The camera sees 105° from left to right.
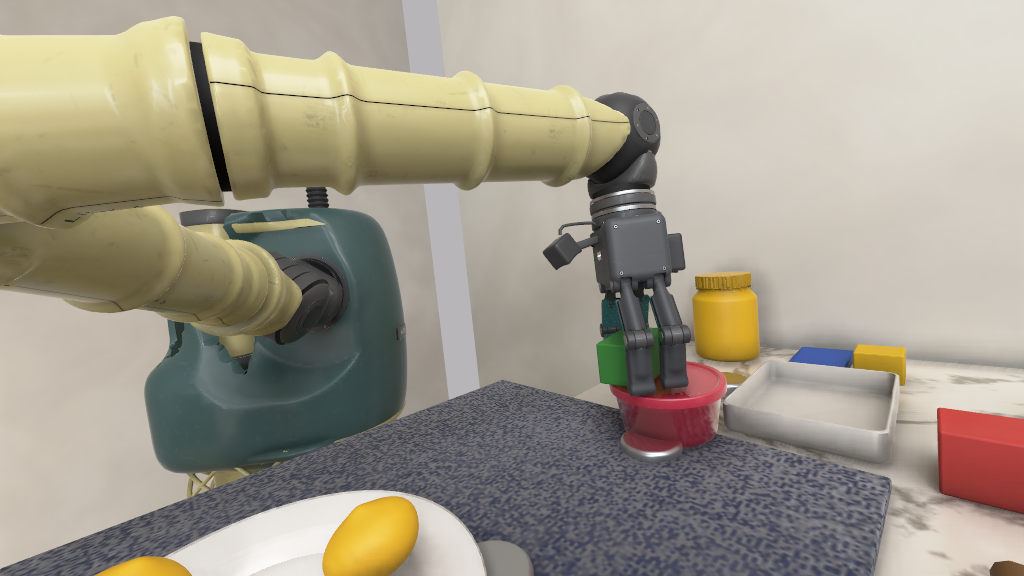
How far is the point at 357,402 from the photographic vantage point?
0.79m

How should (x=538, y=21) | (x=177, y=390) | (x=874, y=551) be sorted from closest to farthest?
(x=874, y=551) → (x=177, y=390) → (x=538, y=21)

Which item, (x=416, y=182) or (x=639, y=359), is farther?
(x=639, y=359)

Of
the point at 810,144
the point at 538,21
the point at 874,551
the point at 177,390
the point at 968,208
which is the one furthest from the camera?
the point at 538,21

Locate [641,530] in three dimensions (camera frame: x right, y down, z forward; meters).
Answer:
(0.082, 0.154, 0.250)

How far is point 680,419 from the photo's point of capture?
33.4 cm

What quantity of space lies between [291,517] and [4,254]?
0.763ft

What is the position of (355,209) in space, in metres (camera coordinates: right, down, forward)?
(-0.838, -0.420, 2.108)

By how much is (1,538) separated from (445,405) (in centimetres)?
189.9

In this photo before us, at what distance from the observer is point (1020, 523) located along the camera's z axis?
23.7 cm

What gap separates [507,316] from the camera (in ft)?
3.60

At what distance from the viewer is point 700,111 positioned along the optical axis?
2.209 feet

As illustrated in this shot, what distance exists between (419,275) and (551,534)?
2205mm

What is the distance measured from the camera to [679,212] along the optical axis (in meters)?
0.72

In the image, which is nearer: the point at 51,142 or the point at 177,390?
the point at 51,142

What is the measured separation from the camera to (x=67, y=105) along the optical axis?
17.0 cm

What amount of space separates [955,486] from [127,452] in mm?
2206

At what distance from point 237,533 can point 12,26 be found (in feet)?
6.92

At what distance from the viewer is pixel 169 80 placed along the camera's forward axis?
175mm

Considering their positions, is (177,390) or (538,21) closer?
(177,390)

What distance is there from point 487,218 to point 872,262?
2.671ft

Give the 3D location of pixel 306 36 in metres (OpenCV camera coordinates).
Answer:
(-1.018, -1.246, 1.951)

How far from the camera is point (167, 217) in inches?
13.98
